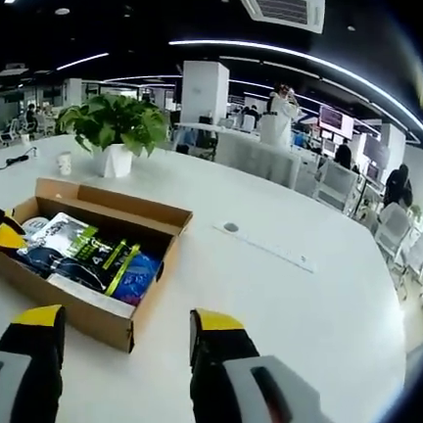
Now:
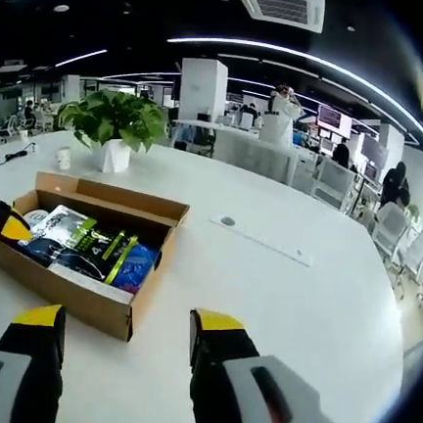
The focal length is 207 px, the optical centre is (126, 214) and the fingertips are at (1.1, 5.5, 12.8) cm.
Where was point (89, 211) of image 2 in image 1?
[90, 218]
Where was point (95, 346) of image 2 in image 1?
[95, 356]
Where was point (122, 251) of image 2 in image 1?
[123, 261]
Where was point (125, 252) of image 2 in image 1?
[127, 261]
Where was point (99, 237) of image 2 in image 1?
[100, 246]
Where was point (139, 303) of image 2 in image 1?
[141, 314]
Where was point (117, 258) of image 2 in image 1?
[119, 268]
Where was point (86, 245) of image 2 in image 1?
[87, 254]
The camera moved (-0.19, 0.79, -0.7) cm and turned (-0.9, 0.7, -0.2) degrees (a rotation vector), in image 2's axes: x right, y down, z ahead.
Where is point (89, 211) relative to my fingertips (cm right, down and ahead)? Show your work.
Match in image 1: (90, 218)
Lens distortion: small
Without the rotation = (90, 218) rotated by (0.9, -0.7, 0.2) degrees = (87, 215)
Parallax in y = 215 - 211 = 4 px, too small to triangulate
Depth ≈ 35.6 cm
Right of the camera = (x - centre x) * depth / focal length = (89 - 126) * 35.6 / 207 = -6.4 cm
Down from the camera = (y - centre y) * depth / focal length = (211 - 214) * 35.6 / 207 = -0.5 cm
From the fingertips = (right, down, depth) - fingertips = (-6.4, -0.5, 35.6) - (1.1, 5.5, 12.8) = (-7.5, -6.0, 22.8) cm
If I closed now, would that point be between the fingertips? no
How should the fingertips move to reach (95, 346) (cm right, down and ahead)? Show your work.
Match in image 1: (95, 356)
Lens distortion: too large to triangulate
Depth ≈ 21.9 cm
Right of the camera ≈ -3.8 cm
Down from the camera ≈ 16.5 cm
From the fingertips = (right, down, depth) - fingertips = (-3.8, 16.5, 21.9) - (1.1, 5.5, 12.8) = (-4.9, 11.0, 9.1) cm
If I closed now, would that point be between the fingertips? no
